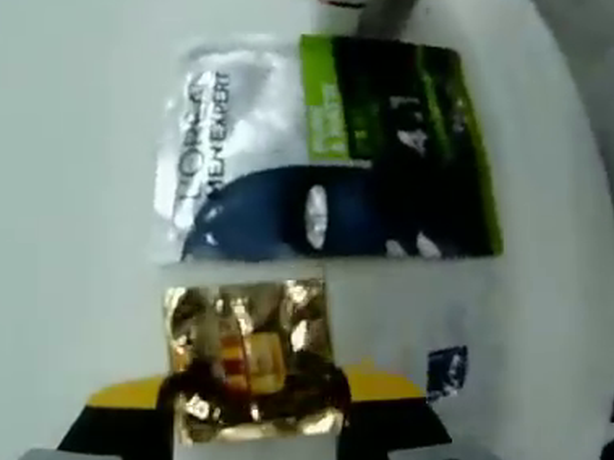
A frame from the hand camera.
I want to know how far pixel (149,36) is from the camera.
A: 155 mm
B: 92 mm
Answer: A
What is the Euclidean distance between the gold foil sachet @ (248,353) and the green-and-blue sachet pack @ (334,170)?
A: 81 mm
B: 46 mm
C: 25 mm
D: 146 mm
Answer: A
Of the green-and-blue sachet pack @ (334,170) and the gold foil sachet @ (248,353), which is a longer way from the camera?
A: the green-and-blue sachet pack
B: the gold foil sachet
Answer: A
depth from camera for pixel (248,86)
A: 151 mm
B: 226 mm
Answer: A
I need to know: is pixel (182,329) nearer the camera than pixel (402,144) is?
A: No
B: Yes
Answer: B
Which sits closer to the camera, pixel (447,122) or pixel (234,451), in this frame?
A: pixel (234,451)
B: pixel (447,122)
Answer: A
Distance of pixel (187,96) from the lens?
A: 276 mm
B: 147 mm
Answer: B
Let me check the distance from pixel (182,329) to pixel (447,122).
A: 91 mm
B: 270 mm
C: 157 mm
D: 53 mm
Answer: C
